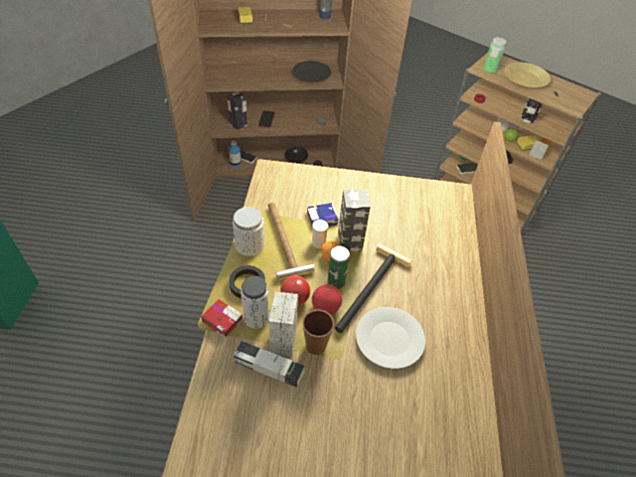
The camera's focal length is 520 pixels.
Operator: How far off is the hammer @ (372, 283) from whoever took this picture (m)? Format: JSON
Robot: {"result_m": 1.48}
Operator: What is the distance between the jar @ (248, 232) and the box @ (269, 364), measured point to point (m)? Format: JSON
Robot: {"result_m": 0.38}
Operator: Let me know the depth of the box @ (269, 364). I need it in m. Format: JSON
Robot: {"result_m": 1.29}
Operator: Depth to the jar @ (248, 232), please. I need it in m. Format: JSON
Robot: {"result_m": 1.47}
Operator: The spot at pixel (253, 316): more than 0.7 m from the lens or not? Format: JSON
Robot: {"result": true}
Operator: The spot at pixel (350, 319) further away than the spot at pixel (47, 269)? Format: JSON
Robot: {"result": false}
Operator: What's the spatial distance between the spot at pixel (387, 324) and the hammer @ (372, 283) (m)? Format: JSON
Robot: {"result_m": 0.13}
